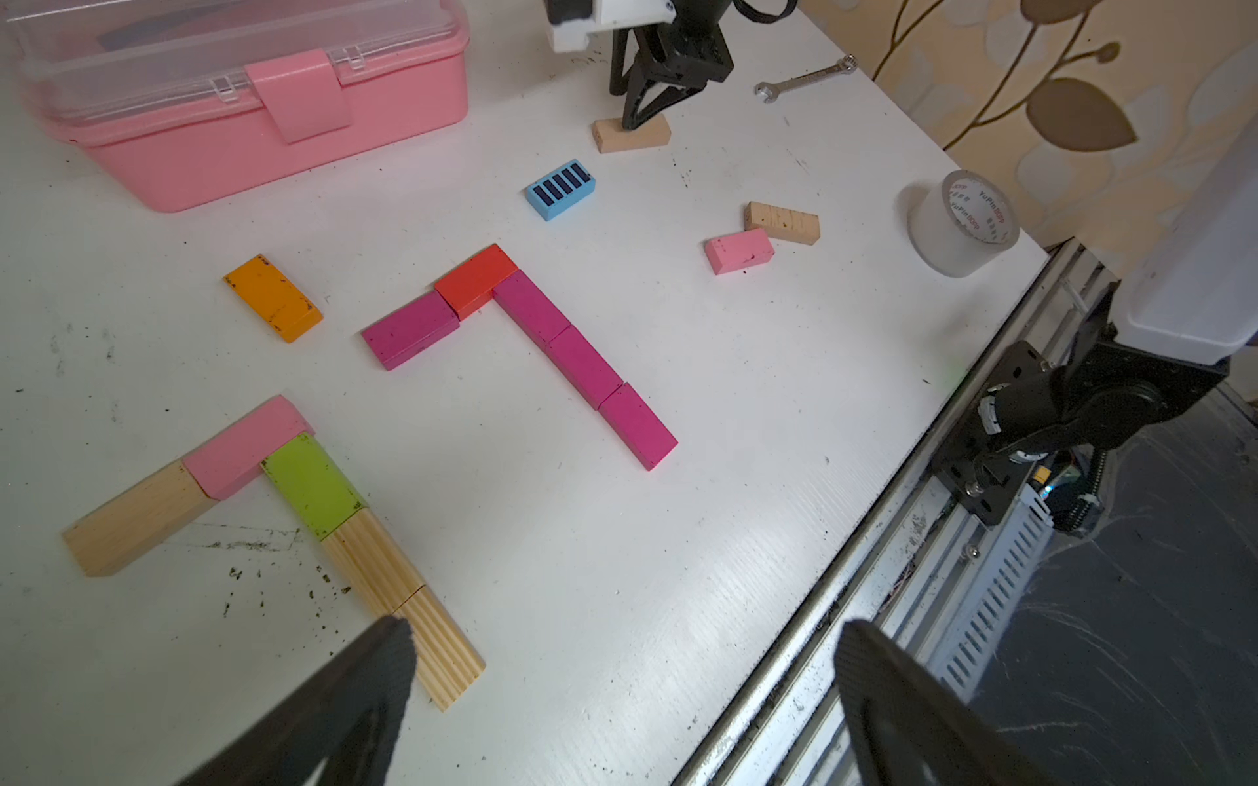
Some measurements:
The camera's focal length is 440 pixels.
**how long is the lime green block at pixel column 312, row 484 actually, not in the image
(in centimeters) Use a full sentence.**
Tip to tip, the lime green block at pixel column 312, row 484 measures about 6 cm.

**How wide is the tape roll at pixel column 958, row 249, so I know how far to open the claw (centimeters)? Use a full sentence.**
The width of the tape roll at pixel column 958, row 249 is 11 cm.

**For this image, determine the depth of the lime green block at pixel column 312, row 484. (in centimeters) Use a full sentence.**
In camera coordinates, the lime green block at pixel column 312, row 484 has a depth of 27 cm.

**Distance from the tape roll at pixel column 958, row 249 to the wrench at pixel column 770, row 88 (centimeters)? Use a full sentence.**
The direct distance between the wrench at pixel column 770, row 88 and the tape roll at pixel column 958, row 249 works out to 26 cm.

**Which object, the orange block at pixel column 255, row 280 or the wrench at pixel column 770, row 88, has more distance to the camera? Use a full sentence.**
Between the orange block at pixel column 255, row 280 and the wrench at pixel column 770, row 88, the one lying at greater depth is the wrench.

